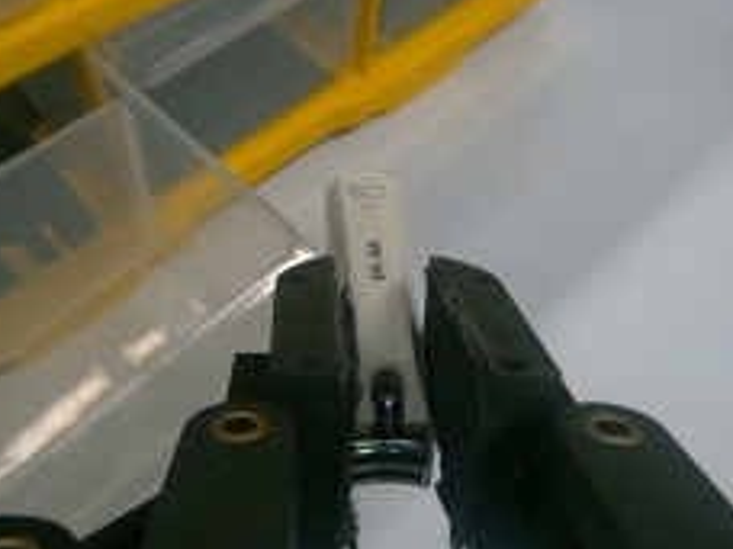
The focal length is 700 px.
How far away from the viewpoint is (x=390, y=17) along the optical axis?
30.3 centimetres

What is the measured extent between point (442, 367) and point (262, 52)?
0.191m

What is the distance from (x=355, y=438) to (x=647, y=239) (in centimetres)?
25.6

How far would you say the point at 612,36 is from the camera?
1.264 ft

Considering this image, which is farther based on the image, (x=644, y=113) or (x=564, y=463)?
(x=644, y=113)

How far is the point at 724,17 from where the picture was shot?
0.406 m

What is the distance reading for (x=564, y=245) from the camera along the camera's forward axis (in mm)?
304

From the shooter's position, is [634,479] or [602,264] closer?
[634,479]

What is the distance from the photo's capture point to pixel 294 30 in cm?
25.8

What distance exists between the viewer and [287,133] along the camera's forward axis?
11.36 inches

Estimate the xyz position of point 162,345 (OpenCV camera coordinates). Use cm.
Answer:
(-7.6, 2.6, 25.6)

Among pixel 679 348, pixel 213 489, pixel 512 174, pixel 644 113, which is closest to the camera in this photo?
pixel 213 489

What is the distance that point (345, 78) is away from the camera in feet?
1.006

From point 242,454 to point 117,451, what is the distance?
185 millimetres

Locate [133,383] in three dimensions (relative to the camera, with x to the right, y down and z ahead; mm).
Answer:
(-83, 39, 242)

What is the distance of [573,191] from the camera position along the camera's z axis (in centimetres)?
32.1

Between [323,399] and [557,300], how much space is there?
0.225 metres

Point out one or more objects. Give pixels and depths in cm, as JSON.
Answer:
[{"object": "white nail clipper", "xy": [377, 300], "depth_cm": 11.0}]
